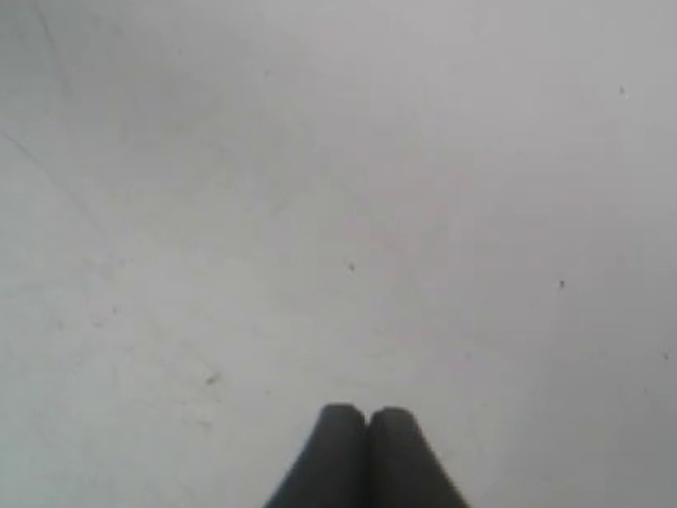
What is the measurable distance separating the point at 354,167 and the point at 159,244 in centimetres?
5.7

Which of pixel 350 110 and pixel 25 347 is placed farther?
pixel 350 110

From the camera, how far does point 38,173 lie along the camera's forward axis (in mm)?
211

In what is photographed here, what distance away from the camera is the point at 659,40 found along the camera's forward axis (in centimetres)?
25.5

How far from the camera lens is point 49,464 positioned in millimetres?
189

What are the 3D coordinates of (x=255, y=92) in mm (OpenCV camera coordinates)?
(-23, -45, 228)

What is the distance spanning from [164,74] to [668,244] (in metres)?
0.151

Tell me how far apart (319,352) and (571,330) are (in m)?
0.070

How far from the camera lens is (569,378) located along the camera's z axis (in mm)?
214

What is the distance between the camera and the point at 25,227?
20.6 centimetres

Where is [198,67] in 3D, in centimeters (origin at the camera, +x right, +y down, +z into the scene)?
(-3.9, -5.2, 22.8)

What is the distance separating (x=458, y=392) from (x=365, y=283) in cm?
3.8

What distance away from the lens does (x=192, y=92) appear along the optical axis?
0.738 ft

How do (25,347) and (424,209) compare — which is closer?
(25,347)

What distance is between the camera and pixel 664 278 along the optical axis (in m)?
0.227

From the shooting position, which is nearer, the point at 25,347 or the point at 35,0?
the point at 25,347

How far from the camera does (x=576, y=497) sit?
204mm

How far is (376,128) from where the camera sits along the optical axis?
0.230 metres

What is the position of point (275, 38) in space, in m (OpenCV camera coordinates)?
(-0.018, -0.062, 0.234)

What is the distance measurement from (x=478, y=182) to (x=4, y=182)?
0.126 m

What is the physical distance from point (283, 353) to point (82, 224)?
0.200ft
